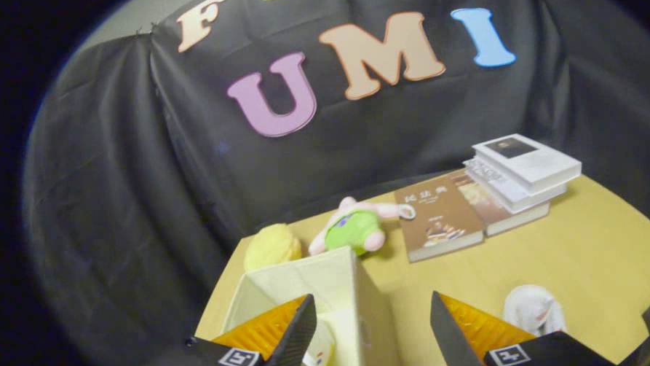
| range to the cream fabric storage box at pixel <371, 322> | 0.219 m |
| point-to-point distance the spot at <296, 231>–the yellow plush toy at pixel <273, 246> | 0.146 m |
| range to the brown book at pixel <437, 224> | 0.429 m |
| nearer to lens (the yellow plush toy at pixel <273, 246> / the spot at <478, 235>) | The spot at <478, 235> |
